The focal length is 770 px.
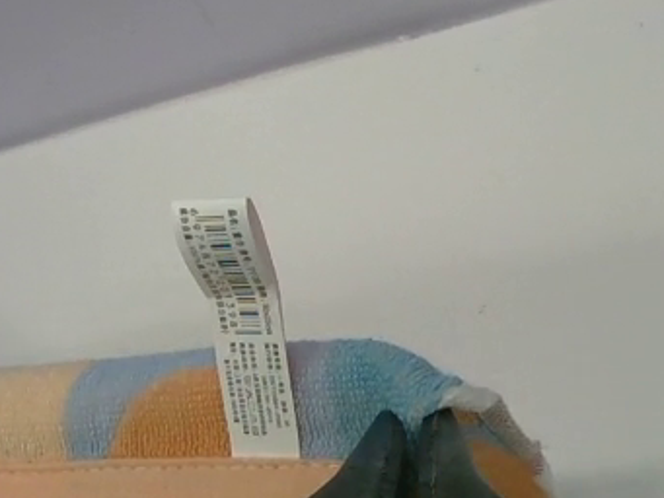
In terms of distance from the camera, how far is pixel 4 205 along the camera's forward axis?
62.9 centimetres

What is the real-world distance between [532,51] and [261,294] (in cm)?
36.0

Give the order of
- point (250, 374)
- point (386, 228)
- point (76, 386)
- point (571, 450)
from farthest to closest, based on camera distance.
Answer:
point (386, 228), point (571, 450), point (76, 386), point (250, 374)

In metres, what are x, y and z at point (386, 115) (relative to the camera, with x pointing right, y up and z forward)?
(0.035, 0.083, 0.494)

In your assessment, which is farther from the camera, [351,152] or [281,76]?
[281,76]

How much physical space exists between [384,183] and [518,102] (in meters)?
0.09

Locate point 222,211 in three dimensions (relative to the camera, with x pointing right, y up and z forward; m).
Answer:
(-0.019, 0.007, 0.145)

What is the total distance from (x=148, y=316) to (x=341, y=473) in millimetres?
425

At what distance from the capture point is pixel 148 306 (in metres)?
0.52

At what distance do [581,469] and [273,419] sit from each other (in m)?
0.24

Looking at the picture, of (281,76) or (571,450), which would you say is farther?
(281,76)

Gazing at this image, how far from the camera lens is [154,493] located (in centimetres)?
16.5

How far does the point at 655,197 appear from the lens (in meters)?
0.39

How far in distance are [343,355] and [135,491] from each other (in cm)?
5.3

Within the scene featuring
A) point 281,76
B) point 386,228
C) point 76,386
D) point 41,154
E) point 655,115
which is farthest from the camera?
point 41,154

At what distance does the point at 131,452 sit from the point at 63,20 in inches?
16.49

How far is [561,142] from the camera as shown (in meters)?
0.43

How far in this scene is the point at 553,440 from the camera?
0.36 meters

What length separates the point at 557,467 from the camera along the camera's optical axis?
0.35m

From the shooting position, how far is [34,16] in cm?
52.3

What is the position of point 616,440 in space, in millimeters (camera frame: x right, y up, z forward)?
(134, -90, 344)

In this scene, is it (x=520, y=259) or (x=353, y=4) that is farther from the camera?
(x=353, y=4)

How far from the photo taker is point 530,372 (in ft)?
1.24
